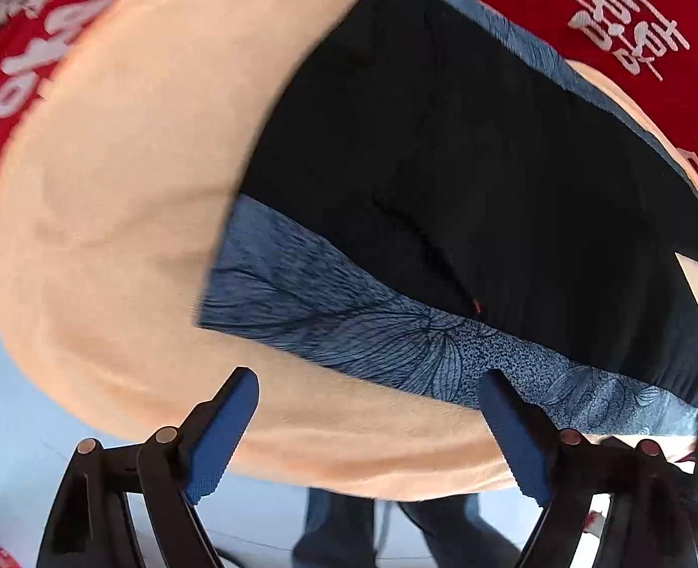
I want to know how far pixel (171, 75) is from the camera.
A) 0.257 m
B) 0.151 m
B
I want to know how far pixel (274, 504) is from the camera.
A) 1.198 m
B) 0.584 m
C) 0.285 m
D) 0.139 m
B
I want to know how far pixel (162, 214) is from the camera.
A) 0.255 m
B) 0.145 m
B
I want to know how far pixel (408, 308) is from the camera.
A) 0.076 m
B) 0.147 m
B
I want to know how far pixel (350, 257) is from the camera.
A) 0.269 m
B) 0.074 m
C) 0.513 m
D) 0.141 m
D
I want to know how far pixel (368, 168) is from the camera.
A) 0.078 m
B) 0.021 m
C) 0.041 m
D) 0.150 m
D
